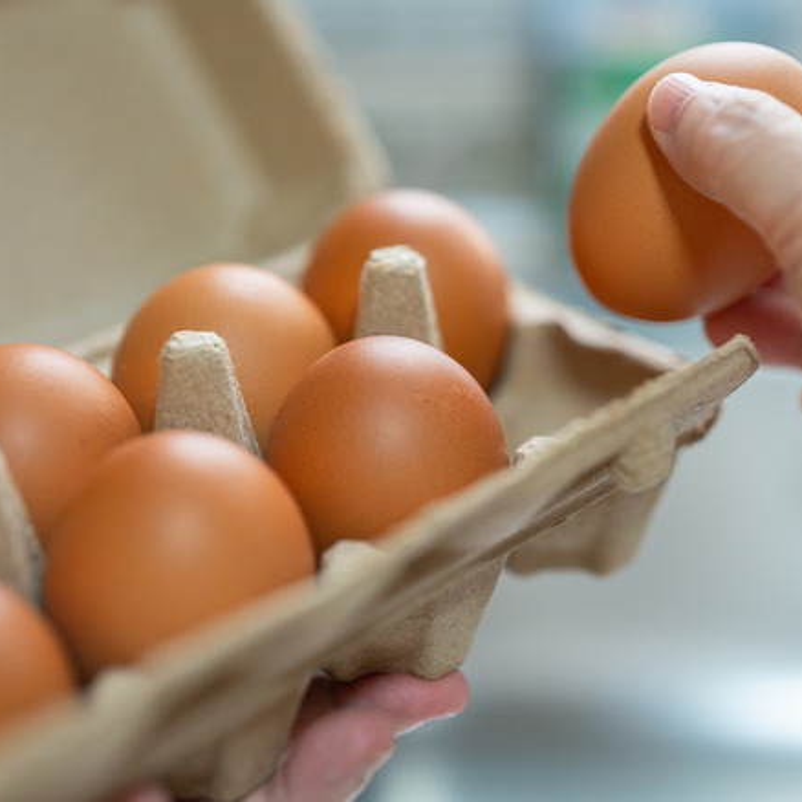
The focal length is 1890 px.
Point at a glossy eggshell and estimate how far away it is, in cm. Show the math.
Location: (660, 207)
Edge pixels: (616, 310), (747, 43)
Size in the image = √((747 - 616)² + (310 - 43)²) = 297 px
Actual size ≈ 5.4 cm
Distance from the camera = focal length × actual size / size in the image = 1890 × 5.4 / 297 = 34.4 cm
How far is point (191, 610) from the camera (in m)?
0.28
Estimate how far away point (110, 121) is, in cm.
40.8
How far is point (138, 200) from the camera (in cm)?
41.1
